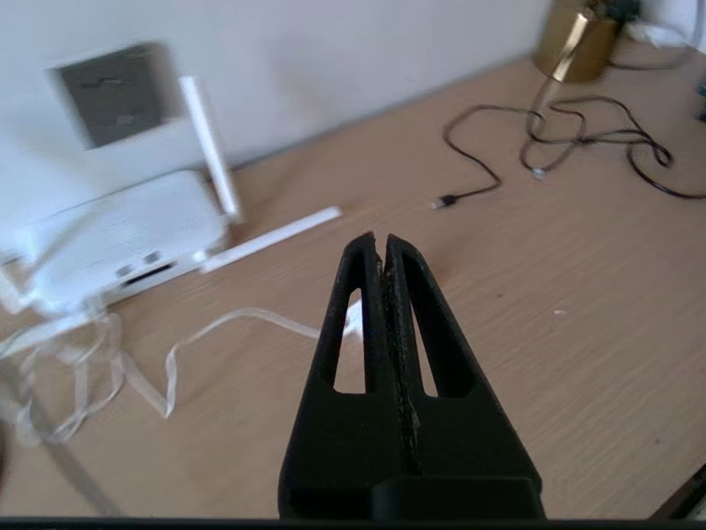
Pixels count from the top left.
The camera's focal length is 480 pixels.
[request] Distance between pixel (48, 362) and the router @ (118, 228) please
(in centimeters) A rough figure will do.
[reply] Around 15 centimeters.
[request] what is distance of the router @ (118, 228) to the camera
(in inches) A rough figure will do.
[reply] 20 inches from the camera.
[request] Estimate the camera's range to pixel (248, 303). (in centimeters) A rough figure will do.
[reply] Approximately 50 centimeters.
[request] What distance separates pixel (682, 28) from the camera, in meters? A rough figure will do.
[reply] It's 0.84 meters away.
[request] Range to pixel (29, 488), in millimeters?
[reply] It's 391 millimeters away.
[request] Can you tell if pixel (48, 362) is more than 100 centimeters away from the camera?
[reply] No
